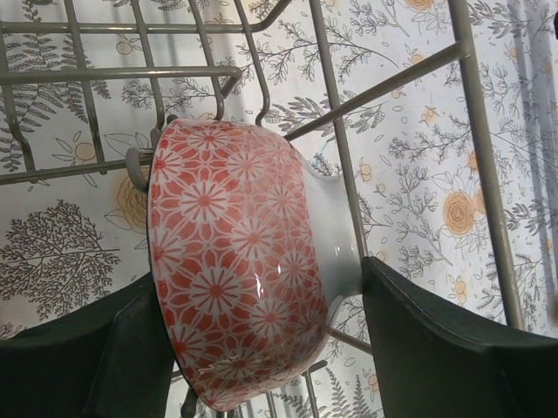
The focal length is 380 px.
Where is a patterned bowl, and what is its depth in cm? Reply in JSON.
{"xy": [256, 261], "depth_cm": 10.7}
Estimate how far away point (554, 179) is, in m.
0.399
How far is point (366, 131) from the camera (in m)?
0.295
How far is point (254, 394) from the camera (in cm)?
12.3
